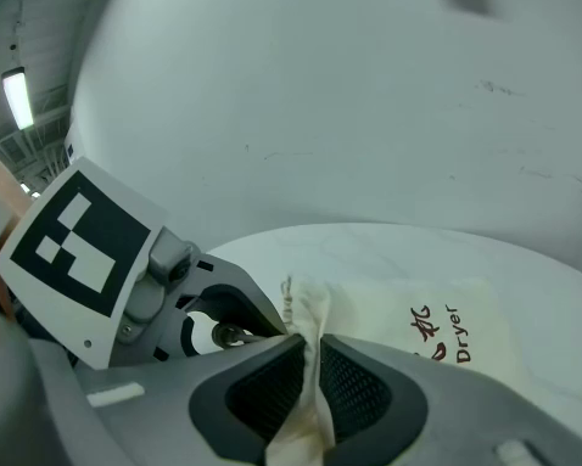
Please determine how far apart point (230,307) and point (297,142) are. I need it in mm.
About 393 mm, straight-line.

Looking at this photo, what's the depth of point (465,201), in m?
The camera is 0.286 m from point (465,201).

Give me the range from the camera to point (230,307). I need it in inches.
It's about 6.2 in away.

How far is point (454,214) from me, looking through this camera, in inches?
Point (454,214) sits about 12.3 in away.

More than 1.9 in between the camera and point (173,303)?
yes

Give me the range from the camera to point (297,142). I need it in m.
Close to 0.422 m.

